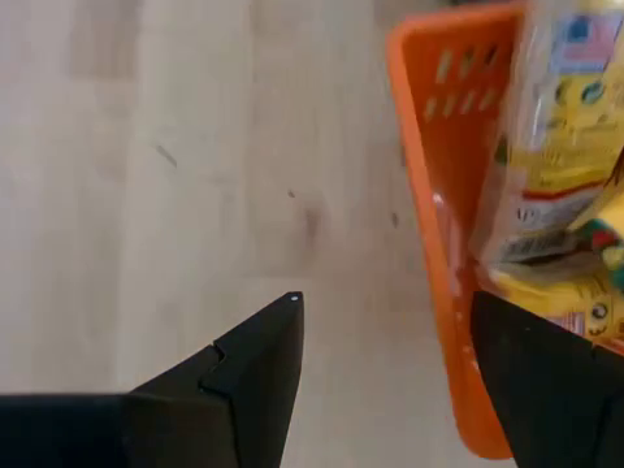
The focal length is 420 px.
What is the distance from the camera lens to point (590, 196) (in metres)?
0.12

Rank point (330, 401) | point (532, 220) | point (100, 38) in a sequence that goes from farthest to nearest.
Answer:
point (100, 38), point (330, 401), point (532, 220)

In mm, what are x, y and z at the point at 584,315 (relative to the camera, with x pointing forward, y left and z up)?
(122, -84, -25)

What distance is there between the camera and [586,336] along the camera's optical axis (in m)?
0.12

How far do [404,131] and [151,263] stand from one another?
0.361 feet

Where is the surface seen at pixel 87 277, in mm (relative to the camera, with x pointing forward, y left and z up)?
(167, 85, -17)

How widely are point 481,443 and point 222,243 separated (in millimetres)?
110

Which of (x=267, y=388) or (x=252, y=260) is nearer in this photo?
(x=267, y=388)

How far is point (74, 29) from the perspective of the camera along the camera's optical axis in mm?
178

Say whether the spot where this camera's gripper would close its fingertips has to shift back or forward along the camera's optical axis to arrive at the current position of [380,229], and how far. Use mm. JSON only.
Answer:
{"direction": "forward", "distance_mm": 53}

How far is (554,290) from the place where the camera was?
12.3 cm

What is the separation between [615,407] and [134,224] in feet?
0.53

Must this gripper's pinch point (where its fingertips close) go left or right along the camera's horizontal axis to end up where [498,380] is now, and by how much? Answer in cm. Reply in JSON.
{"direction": "right", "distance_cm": 2.1}

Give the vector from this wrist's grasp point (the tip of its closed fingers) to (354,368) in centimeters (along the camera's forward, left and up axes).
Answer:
(4.8, 0.3, -3.1)

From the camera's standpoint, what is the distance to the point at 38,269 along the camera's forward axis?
6.64 inches

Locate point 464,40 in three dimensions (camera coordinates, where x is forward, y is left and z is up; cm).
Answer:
(11.0, -4.1, 5.2)

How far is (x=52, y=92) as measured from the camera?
0.17 m

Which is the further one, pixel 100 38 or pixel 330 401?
pixel 100 38

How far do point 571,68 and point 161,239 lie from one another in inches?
5.69

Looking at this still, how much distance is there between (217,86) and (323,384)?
4.83 inches

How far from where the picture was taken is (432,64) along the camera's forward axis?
0.373 feet

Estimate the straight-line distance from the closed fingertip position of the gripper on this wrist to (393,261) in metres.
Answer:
0.05

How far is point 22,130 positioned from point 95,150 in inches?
1.20

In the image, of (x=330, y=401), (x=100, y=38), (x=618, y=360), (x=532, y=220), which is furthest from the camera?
(x=100, y=38)

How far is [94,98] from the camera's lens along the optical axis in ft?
0.57

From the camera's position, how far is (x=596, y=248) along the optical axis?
11.3 centimetres
